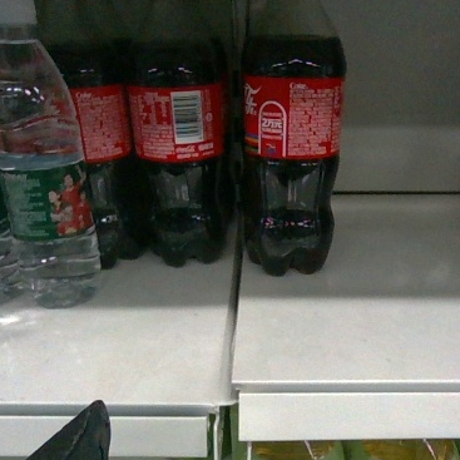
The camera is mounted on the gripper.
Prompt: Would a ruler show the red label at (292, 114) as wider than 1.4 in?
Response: Yes

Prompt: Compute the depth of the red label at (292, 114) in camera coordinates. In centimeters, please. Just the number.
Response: 37.5

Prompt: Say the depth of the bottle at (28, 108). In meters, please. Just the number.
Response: 0.339

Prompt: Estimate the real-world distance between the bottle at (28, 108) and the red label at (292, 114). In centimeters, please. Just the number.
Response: 18.6

